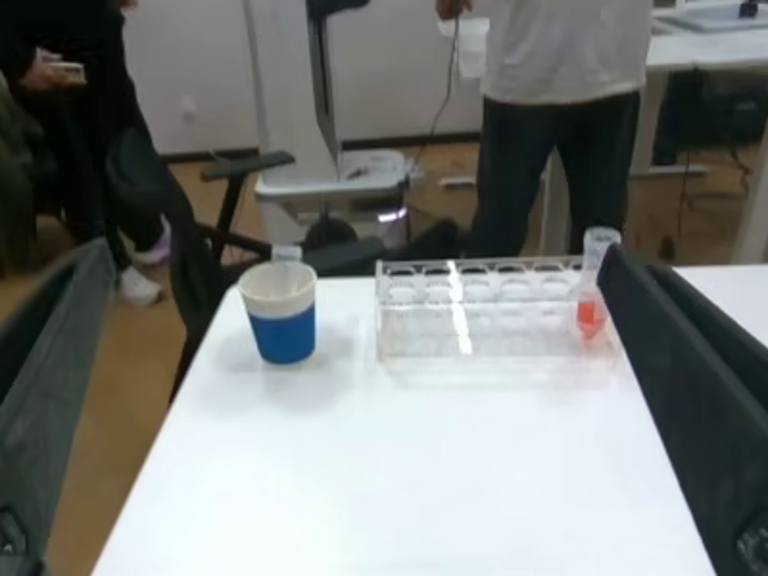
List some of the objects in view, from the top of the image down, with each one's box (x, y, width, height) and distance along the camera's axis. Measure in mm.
black office chair: [108, 131, 351, 268]; 993 mm
black office chair: [202, 152, 157, 105]; 2295 mm
blue and white paper cup: [238, 261, 79, 104]; 583 mm

